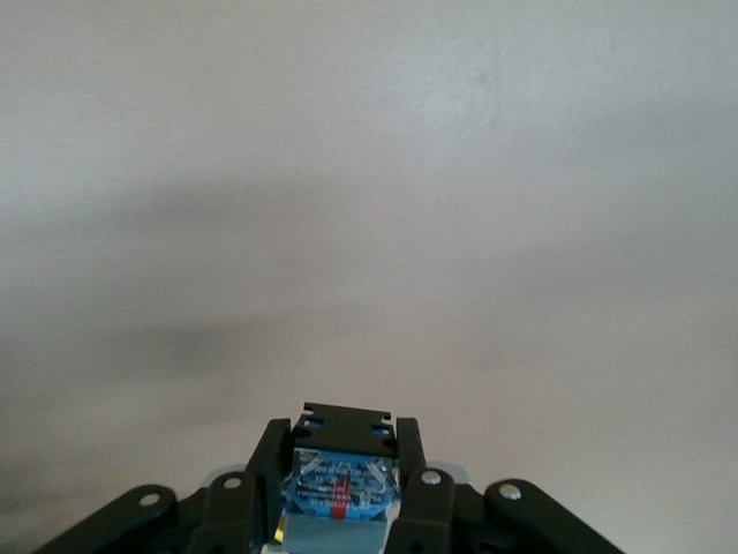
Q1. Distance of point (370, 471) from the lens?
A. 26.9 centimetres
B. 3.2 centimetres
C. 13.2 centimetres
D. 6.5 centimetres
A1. C

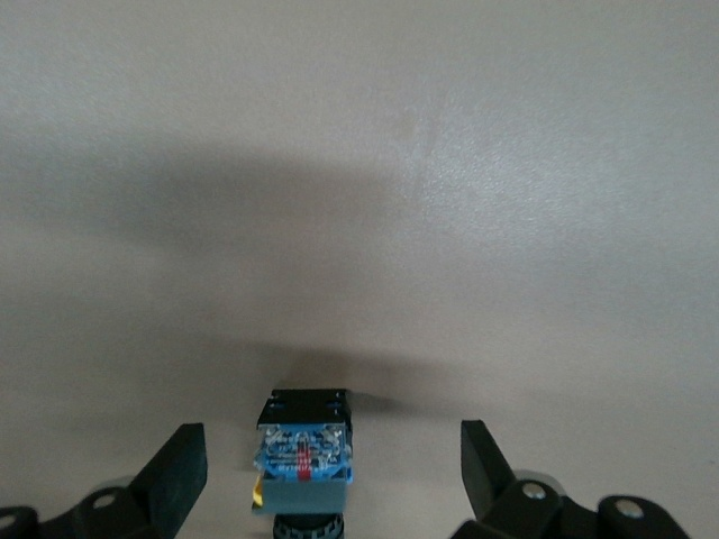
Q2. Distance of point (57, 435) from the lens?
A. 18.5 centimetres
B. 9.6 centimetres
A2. A

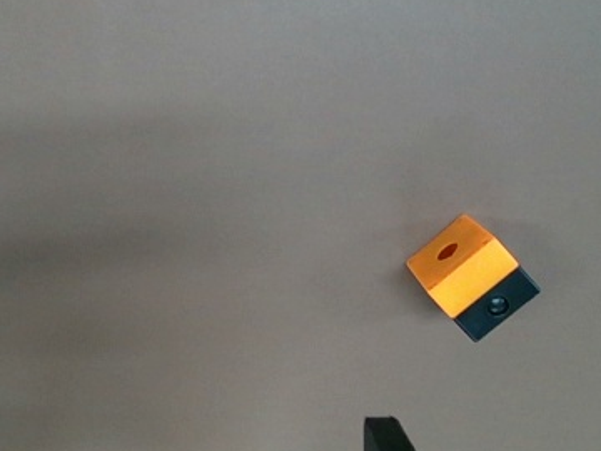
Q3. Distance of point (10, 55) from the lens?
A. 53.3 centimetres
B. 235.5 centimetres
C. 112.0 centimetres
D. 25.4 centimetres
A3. A

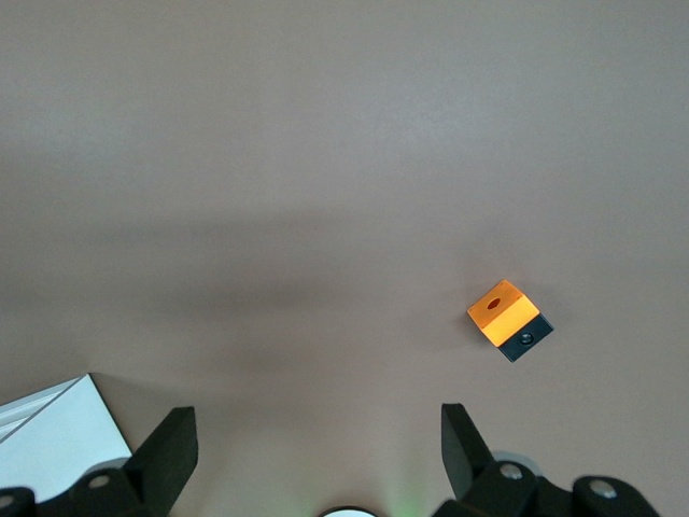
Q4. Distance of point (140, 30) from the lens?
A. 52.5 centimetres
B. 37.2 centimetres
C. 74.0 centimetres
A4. A

